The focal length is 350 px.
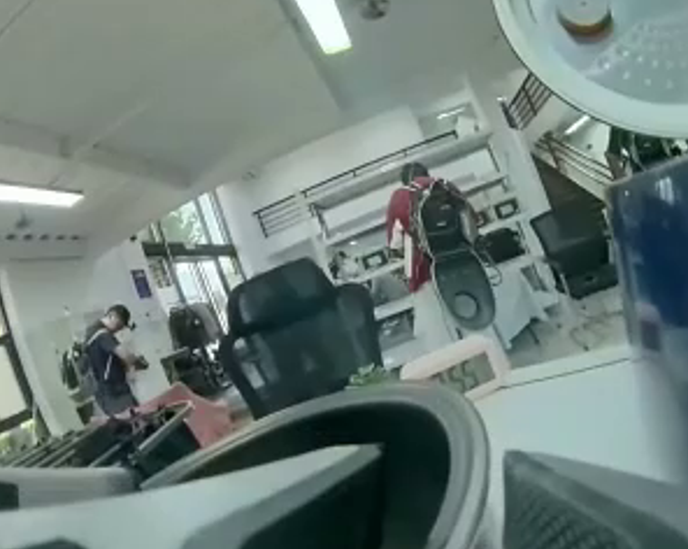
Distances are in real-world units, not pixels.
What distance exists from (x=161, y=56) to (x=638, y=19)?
2.759m

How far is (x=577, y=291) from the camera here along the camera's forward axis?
1856 millimetres

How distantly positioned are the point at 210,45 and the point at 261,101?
92.3cm

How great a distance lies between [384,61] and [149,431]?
133.05 inches

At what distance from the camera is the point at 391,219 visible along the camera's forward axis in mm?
2103

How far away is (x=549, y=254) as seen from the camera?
86.06 inches

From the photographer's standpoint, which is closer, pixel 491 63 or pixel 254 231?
pixel 491 63

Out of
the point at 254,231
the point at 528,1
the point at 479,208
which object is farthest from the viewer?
the point at 254,231

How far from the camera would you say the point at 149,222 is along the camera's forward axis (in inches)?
164.06

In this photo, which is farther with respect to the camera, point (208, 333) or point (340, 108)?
point (208, 333)

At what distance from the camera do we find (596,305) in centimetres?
237.7

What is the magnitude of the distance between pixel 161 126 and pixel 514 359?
348.7 centimetres

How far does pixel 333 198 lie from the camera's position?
348.9 centimetres

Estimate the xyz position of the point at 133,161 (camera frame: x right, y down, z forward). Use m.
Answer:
(-2.035, -1.047, 3.225)

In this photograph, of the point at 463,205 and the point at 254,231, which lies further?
the point at 254,231

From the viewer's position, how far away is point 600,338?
6.349ft

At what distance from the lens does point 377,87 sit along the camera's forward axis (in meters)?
3.508

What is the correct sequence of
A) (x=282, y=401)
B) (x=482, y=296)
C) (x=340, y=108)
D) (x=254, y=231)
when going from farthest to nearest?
(x=254, y=231) → (x=340, y=108) → (x=482, y=296) → (x=282, y=401)

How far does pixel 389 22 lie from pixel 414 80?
39.28 inches

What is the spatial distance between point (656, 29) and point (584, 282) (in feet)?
7.047

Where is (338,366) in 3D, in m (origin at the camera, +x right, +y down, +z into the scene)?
(-0.024, 0.285, 1.092)

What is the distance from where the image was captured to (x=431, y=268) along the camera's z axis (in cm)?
190.3

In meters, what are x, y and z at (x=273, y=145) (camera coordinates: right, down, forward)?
(-0.792, -1.370, 3.768)
